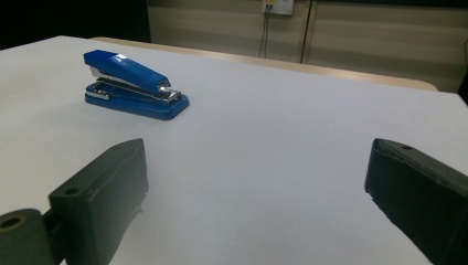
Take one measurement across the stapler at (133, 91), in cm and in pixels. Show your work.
Physical size ≈ 5.9 cm
Edge pixels: (129, 112), (139, 64)
Size in pixels = √((139 − 129)² + (112 − 64)²) = 49 px
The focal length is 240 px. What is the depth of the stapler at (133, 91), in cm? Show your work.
Depth = focal length × physical size / size in pixels = 240 × 5.9 / 49 = 28.9 cm
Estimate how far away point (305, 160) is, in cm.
21.7
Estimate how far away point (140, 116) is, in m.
0.278
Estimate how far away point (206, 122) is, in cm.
26.8
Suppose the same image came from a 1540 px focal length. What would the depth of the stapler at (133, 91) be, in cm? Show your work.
Depth = focal length × physical size / size in pixels = 1540 × 5.9 / 49 = 185.4 cm
